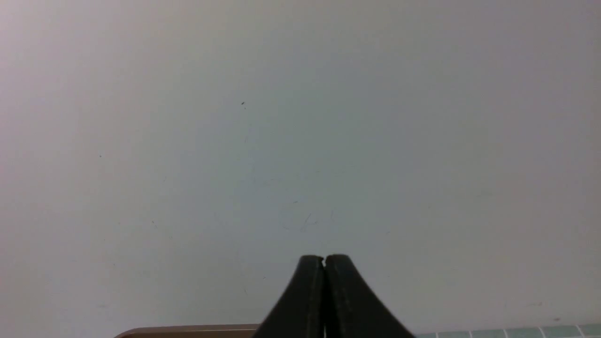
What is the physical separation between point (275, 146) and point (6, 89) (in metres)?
0.42

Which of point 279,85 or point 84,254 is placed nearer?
point 279,85

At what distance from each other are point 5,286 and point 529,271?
2.878ft

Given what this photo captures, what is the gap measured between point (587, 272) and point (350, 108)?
15.99 inches

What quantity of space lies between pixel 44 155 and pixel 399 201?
55.0 cm

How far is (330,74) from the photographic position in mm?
569

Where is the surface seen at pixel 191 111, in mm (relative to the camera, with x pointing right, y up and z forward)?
(-169, 95, 613)

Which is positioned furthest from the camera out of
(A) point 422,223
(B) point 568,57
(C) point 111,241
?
(C) point 111,241

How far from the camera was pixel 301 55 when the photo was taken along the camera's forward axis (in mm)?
566

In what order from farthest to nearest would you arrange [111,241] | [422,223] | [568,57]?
1. [111,241]
2. [422,223]
3. [568,57]

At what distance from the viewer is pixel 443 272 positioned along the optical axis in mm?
632

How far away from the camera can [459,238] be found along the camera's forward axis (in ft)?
2.01

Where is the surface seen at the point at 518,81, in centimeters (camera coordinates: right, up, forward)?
(26.2, 12.0, 53.8)

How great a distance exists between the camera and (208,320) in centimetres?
72.0

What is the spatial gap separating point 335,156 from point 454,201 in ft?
0.58

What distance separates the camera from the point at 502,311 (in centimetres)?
63.6

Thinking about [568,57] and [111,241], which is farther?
[111,241]

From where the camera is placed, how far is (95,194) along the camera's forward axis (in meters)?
0.68

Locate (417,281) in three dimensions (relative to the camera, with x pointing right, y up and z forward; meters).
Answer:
(0.162, -0.158, 0.642)

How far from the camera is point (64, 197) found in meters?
0.69

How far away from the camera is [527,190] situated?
57.8 cm

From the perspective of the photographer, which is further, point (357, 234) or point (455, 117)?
point (357, 234)

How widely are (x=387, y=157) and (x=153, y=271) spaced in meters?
0.43
